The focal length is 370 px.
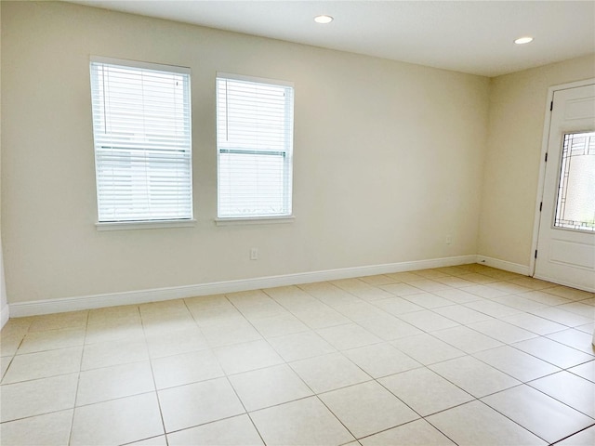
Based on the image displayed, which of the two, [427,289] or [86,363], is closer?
[86,363]

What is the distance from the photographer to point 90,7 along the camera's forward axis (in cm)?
310

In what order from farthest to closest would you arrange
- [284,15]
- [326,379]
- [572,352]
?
[284,15]
[572,352]
[326,379]

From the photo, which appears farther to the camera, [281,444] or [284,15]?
[284,15]

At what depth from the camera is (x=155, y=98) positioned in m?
3.41

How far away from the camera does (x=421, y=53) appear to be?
418cm

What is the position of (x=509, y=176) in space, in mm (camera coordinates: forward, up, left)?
(5023, 638, -2872)

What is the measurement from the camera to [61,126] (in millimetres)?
3109

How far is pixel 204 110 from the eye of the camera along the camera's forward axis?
3.58m

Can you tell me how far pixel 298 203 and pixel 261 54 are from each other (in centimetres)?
159

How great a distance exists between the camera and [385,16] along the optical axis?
10.5 ft

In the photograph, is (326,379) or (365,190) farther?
(365,190)

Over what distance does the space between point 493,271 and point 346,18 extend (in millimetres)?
3760

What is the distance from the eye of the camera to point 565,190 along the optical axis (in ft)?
14.4

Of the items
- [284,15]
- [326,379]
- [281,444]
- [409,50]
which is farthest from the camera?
[409,50]

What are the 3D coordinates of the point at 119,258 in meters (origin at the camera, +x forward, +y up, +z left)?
(3.42, -0.33, 1.65)

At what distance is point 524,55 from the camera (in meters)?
4.17

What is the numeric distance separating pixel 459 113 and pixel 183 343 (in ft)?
14.8

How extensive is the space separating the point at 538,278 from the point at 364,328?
299 cm

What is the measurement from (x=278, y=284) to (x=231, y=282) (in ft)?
1.76

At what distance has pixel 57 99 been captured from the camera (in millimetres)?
3072

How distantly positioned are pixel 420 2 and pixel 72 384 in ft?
11.9

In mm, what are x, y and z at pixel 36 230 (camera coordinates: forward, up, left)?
(3117, -67, 2198)
